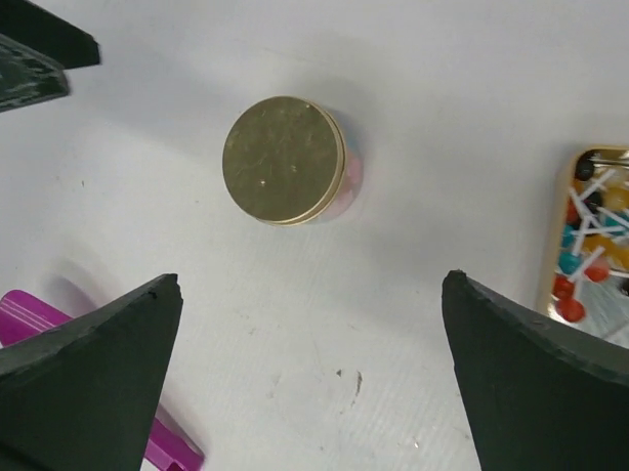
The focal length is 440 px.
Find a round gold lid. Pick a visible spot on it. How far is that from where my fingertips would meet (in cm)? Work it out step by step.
Where the fingertips would meet: pixel (310, 282), depth ≈ 14.9 cm
Round gold lid: pixel (285, 156), depth ≈ 28.1 cm
Forward = object depth - fingertip depth = 28.1 - 14.9 = 13.2 cm
Right of the fingertips ≈ -1.7 cm
Down from the fingertips ≈ -6.4 cm
Distance = √(forward² + right² + down²) = √(13.2² + (-1.7)² + (-6.4)²) = 14.8 cm
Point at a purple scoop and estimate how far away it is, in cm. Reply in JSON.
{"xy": [25, 317], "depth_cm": 37.8}
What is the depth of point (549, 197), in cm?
28.8
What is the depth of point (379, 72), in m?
0.331
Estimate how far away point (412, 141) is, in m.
0.321
